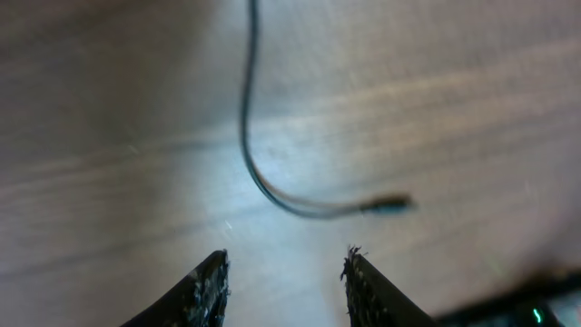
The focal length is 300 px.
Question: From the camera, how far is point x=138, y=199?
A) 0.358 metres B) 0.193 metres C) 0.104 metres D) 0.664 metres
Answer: B

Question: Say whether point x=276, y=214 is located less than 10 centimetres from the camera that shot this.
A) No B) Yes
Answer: A

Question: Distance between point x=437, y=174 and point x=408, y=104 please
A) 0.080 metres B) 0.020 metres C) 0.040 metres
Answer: A

